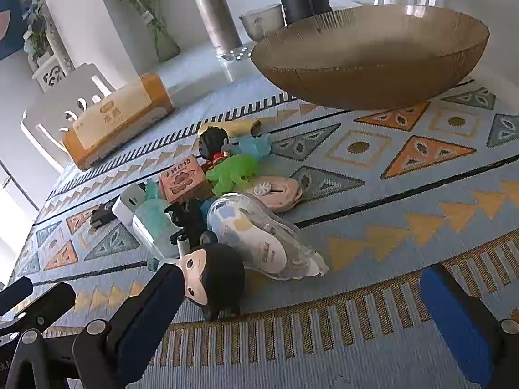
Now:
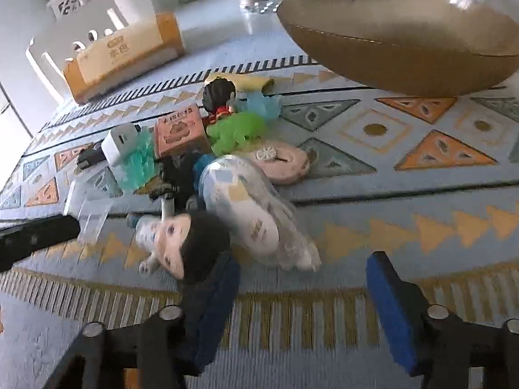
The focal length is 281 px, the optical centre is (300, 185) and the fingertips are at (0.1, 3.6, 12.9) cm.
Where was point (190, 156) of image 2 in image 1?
[196, 200]
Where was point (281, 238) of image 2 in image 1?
[288, 255]
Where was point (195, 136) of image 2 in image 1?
[197, 183]
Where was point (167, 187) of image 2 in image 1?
[181, 230]
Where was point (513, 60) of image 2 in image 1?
[473, 52]
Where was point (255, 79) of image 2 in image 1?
[244, 123]
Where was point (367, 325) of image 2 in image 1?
[379, 316]
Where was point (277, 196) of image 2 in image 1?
[278, 219]
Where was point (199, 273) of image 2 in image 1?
[221, 298]
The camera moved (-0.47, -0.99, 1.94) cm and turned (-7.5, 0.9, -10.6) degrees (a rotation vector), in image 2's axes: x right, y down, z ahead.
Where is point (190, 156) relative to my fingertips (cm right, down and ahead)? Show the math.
In image 1: (196, 200)
Lens distortion: too large to triangulate
Depth ≈ 18.1 cm
Right of the camera ≈ -7.5 cm
Down from the camera ≈ -2.0 cm
From the fingertips = (right, down, depth) - fingertips = (-7.5, -2.0, 18.1) - (0.1, 3.6, 12.9) = (-7.6, -5.6, 5.2) cm
Would the fingertips close on that exact spot? no
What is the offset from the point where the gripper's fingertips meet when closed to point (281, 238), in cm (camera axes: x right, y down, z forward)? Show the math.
In image 1: (288, 255)
Lens distortion: small
Corrected for the turn = (288, 255) rotated by (7.5, -0.9, 10.6) degrees = (275, 214)
Parallax in y = 214 - 238 = -24 px
Pixels from centre = 214 - 185 = 29 px
Depth = (focal length * move down - pixels from centre * move ahead) / parallax = (281 * (-0.99) - 29 * 1.94) / (-24) = (-278.19 - 56.26) / (-24) = -334.45 / (-24) = 13.9 cm
Right of the camera = (x - centre x) * depth / focal length = (281 - 300) * 13.9 / 281 = -0.9 cm
Down from the camera = (y - centre y) * depth / focal length = (238 - 185) * 13.9 / 281 = 2.6 cm
From the fingertips = (right, down, depth) - fingertips = (-0.9, 2.6, 13.9) - (0.1, 3.6, 12.9) = (-1.0, -1.0, 1.0) cm
Would the fingertips close on that exact spot? maybe
